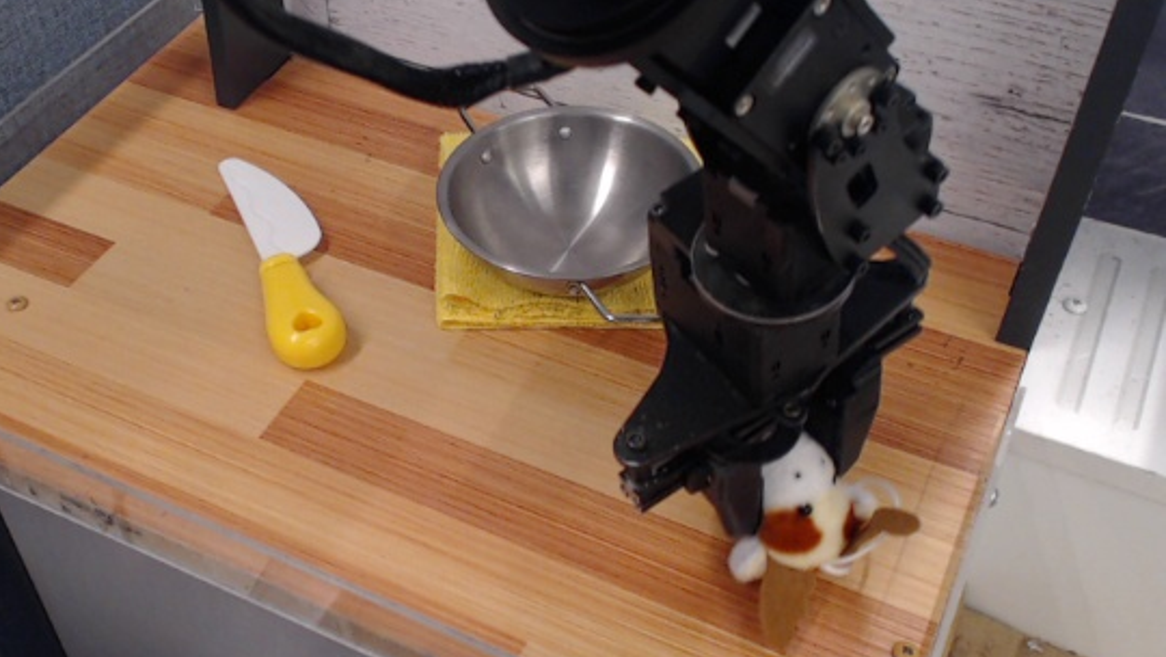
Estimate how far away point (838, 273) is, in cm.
31.4
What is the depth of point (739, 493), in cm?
36.9
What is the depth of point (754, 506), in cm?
38.3
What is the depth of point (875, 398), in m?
0.378
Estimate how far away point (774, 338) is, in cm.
32.5
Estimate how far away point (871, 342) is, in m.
0.370
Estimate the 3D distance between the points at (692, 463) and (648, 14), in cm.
18.8
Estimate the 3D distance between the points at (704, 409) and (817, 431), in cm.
7.1
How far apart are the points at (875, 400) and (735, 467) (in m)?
0.053
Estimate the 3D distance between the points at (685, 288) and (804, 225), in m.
0.061
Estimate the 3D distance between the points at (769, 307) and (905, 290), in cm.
7.0
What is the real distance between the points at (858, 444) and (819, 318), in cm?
9.9
